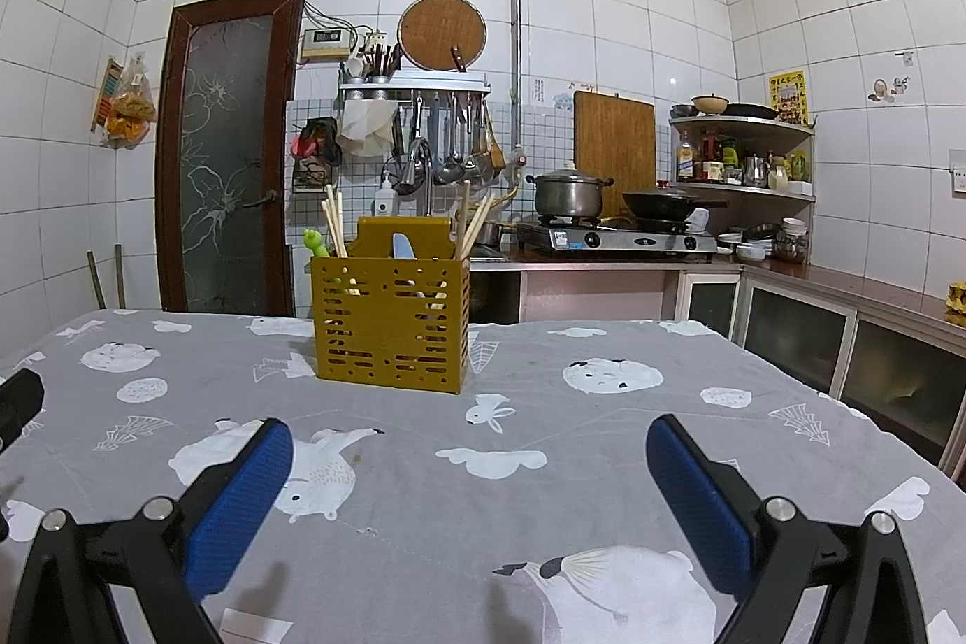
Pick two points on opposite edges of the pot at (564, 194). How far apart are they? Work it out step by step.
True size: about 16.8 cm
Edges: (567, 217), (570, 168)
Apparent size = sqrt((570 - 567)^2 + (217 - 168)^2) = 49 px
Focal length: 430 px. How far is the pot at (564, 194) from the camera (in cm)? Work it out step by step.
Distance = focal length * true size / apparent size = 430 * 16.8 / 49 = 147.4 cm
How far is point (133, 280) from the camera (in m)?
1.515
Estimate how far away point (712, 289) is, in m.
1.388
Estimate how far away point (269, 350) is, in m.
0.482
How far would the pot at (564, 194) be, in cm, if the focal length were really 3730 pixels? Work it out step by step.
Distance = focal length * true size / apparent size = 3730 * 16.8 / 49 = 1278.9 cm
